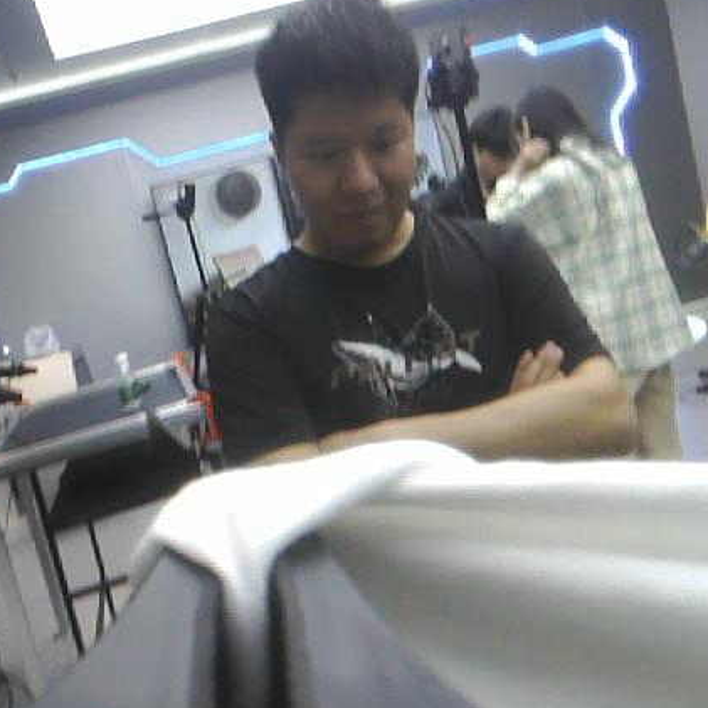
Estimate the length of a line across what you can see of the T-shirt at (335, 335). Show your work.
Physical size ≈ 41.8 cm
Opposite edges: (209, 366), (562, 280)
Size in the image = √((562 − 209)² + (366 − 280)²) = 363 px
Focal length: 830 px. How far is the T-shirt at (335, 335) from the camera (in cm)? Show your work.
Depth = focal length × physical size / size in the image = 830 × 41.8 / 363 = 95.6 cm
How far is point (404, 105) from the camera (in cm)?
81.6
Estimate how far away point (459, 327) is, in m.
0.946
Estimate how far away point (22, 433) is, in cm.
260.0
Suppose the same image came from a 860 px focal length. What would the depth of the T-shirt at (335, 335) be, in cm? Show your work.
Depth = focal length × physical size / size in the image = 860 × 41.8 / 363 = 99.0 cm
